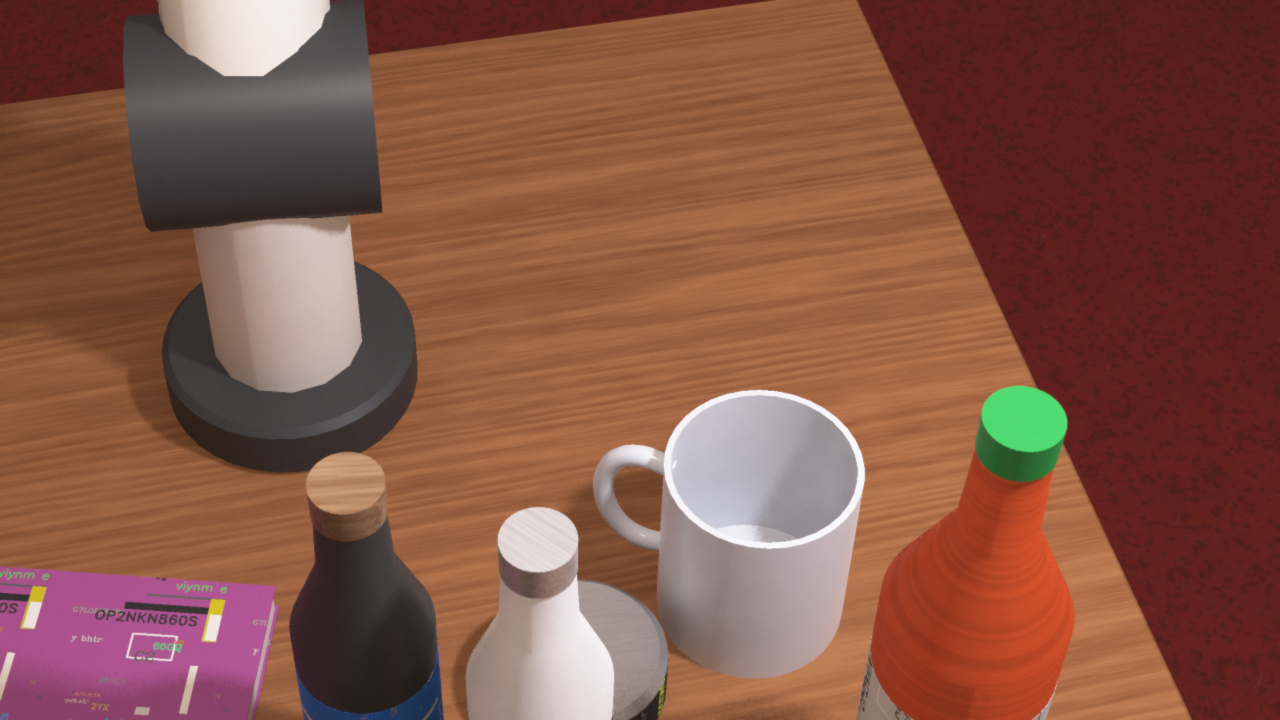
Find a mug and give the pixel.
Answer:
[752,495]

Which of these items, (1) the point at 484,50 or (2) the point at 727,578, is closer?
(2) the point at 727,578

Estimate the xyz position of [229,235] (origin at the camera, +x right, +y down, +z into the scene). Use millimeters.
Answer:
(-193, -59, 1028)

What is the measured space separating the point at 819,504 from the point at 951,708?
0.23 metres

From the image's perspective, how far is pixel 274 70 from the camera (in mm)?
974

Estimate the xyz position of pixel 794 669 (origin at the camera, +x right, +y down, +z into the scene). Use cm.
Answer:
(7.4, 14.9, 105.0)

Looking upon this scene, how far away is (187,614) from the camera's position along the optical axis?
1.04 metres

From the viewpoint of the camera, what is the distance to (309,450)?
1106 mm

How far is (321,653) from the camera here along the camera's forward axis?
34.47 inches

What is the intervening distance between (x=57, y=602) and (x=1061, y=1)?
165.5cm

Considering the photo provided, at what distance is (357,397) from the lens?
1110 millimetres

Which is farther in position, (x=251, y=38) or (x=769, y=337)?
(x=769, y=337)

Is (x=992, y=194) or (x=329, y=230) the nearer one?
(x=329, y=230)

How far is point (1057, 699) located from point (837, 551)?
0.14m

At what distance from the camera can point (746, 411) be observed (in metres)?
1.03

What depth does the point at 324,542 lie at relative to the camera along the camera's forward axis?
0.84 metres

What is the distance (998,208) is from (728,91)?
3.092ft

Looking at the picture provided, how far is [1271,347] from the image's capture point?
6.881ft
